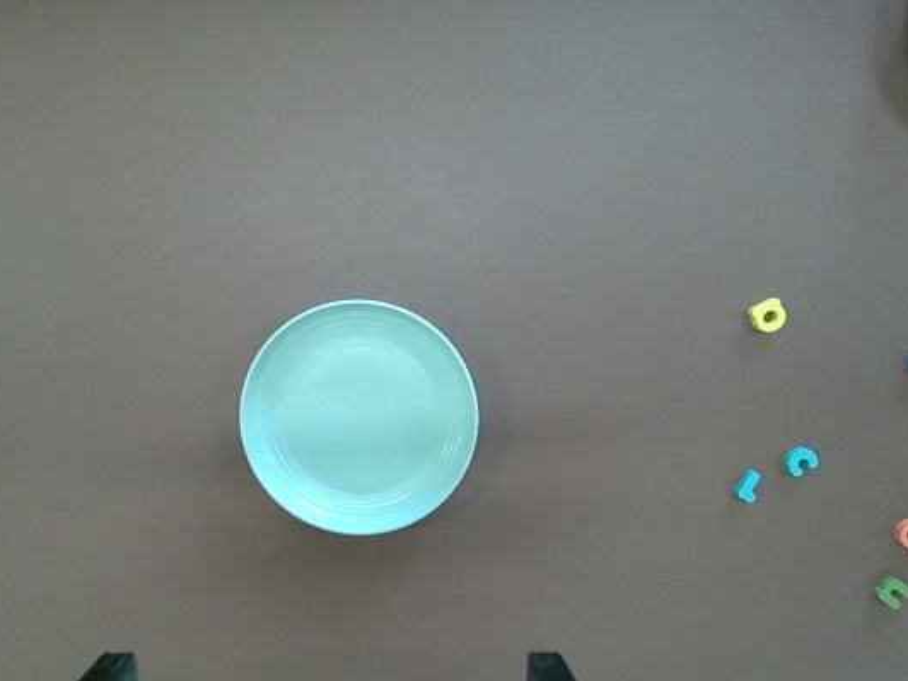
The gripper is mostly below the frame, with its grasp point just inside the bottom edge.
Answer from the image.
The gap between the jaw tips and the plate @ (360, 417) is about 41 cm.
